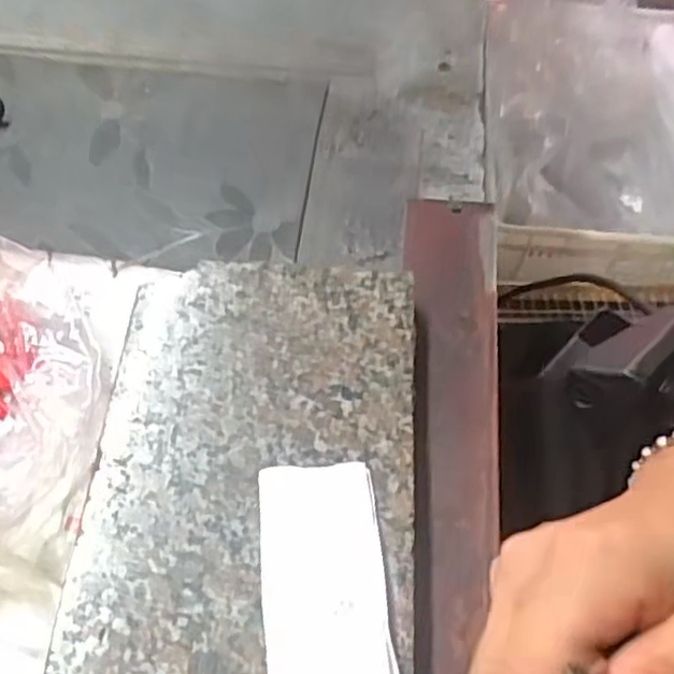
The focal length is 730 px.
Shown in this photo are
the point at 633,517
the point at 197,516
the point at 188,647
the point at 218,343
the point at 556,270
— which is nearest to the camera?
the point at 633,517

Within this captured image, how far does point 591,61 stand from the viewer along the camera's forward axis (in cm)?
121.0

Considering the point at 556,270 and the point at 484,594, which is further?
the point at 556,270

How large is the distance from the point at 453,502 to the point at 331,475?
0.062m

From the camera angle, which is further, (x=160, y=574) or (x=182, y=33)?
(x=182, y=33)

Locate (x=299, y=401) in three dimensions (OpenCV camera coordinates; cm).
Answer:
(-1.7, 2.8, 31.6)

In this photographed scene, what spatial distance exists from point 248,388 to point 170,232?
0.415 ft

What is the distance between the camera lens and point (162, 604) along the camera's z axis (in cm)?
25.9

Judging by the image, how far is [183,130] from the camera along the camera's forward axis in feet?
1.488

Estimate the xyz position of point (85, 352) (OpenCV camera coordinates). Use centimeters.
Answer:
(-11.2, 0.7, 32.0)

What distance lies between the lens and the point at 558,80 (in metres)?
1.172

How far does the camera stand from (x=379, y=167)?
1.435 feet

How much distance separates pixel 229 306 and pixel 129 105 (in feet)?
0.628

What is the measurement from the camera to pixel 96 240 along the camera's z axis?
1.311 ft

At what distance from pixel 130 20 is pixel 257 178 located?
180 mm

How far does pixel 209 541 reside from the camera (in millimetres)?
275

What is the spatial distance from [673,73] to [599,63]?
0.453ft

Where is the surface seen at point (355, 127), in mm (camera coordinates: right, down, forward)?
(9, -120, 460)

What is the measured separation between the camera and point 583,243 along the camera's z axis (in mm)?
1000

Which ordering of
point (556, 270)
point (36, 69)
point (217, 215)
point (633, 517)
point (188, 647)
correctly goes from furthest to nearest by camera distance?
point (556, 270) → point (36, 69) → point (217, 215) → point (188, 647) → point (633, 517)

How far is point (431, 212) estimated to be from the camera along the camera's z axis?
422 mm

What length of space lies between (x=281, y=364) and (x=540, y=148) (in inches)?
32.64

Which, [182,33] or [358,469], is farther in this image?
[182,33]
